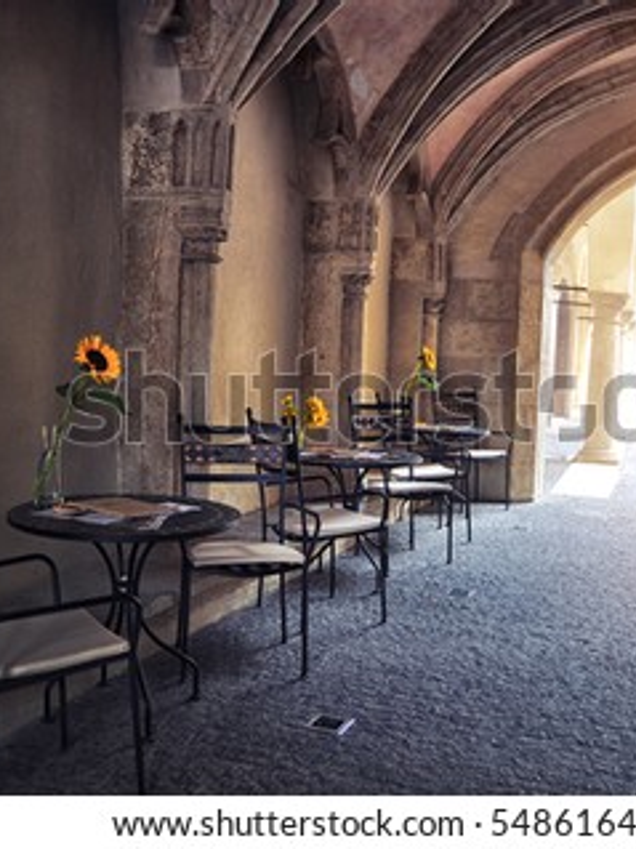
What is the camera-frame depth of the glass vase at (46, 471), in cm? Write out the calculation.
Edge pixels: (50, 425), (47, 506)
True span across the view ≈ 25.1 cm
Span in pixels = √((50 − 47)² + (506 − 425)²) = 81 px
Focal length ≈ 1000 px
Depth = focal length × true span / span in pixels = 1000 × 25.1 / 81 = 309.9 cm
